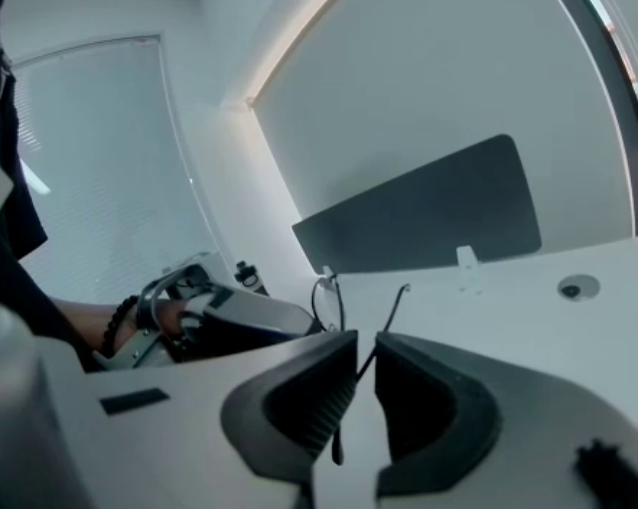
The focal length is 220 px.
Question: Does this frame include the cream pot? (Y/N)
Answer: N

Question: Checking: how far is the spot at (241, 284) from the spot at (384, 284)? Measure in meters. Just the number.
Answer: 0.458

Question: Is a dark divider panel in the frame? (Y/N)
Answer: Y

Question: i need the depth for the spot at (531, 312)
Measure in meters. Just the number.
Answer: 0.221

